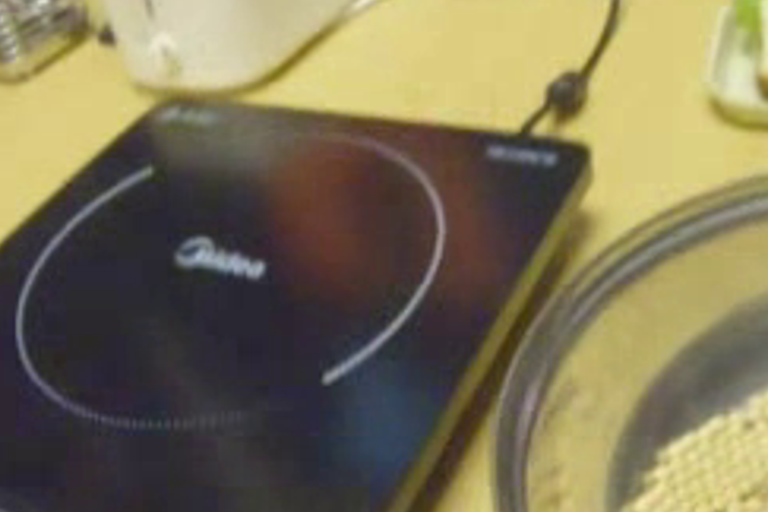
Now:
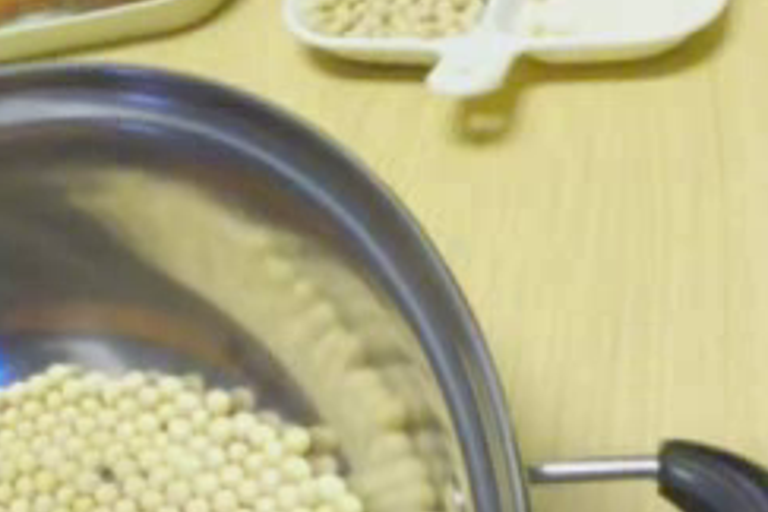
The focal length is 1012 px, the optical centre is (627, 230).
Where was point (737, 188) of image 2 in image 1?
out of view
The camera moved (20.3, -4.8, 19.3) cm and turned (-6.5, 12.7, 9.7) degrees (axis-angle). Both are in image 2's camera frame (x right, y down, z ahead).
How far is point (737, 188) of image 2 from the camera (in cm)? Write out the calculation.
Match in image 1: out of view, so can't triangulate
Depth ≈ 29.5 cm
